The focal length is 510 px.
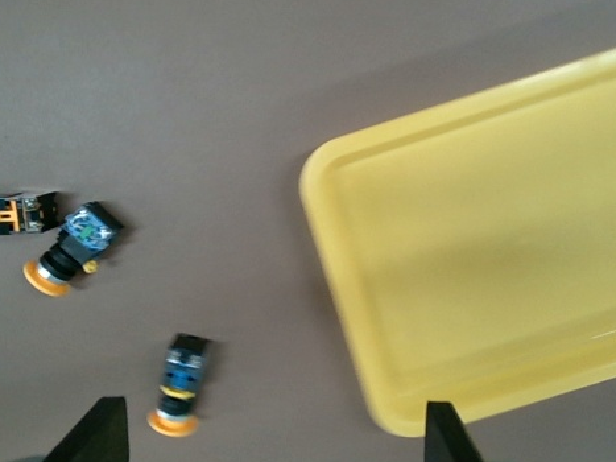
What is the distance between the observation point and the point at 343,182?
1.382ft

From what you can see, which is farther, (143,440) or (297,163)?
(143,440)

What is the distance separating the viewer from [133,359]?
45.2 cm

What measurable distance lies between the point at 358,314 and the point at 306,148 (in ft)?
0.47

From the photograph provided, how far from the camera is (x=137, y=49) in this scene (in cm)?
40.2

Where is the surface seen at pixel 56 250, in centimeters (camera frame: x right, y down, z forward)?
(-19.9, 1.5, 40.4)

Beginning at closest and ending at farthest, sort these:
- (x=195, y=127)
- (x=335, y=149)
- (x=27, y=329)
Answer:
(x=335, y=149) < (x=195, y=127) < (x=27, y=329)

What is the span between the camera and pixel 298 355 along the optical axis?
17.79 inches

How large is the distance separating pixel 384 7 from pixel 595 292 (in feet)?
1.00

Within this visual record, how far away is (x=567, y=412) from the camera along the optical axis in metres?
0.46

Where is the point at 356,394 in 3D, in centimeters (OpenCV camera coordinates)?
(4.4, 14.7, 45.9)

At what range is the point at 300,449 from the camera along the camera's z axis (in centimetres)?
46.9

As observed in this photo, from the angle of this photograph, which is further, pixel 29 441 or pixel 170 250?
pixel 29 441

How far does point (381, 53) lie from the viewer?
0.40m

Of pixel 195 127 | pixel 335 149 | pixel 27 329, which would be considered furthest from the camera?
pixel 27 329

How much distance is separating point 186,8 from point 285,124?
118 millimetres

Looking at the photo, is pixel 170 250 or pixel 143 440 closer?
pixel 170 250

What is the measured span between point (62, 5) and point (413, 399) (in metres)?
0.44

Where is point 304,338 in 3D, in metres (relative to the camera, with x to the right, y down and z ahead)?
(-0.003, 0.094, 0.449)

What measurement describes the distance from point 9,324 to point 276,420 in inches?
9.77

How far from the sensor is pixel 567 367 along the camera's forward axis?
0.44 metres

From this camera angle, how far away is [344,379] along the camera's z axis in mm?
456

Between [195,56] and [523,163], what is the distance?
11.03 inches
